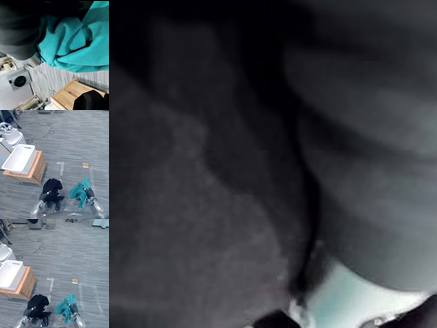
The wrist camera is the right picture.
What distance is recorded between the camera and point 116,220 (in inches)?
3.42

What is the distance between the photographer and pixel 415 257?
9.1cm

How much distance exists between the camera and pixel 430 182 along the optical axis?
0.078m

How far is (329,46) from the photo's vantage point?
0.071m

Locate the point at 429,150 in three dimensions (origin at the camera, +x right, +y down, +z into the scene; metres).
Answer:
(0.024, -0.002, 0.072)

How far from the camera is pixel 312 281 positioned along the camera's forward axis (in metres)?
0.102

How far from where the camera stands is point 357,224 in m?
0.089

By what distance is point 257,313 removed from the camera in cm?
11.1

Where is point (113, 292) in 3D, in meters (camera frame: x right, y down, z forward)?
(-0.038, 0.030, 0.092)

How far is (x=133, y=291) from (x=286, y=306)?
38 millimetres

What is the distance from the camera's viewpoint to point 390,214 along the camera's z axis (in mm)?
82

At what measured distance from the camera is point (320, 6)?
67 millimetres

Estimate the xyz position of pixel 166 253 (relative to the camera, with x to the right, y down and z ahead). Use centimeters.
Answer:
(-2.4, 2.0, 9.1)
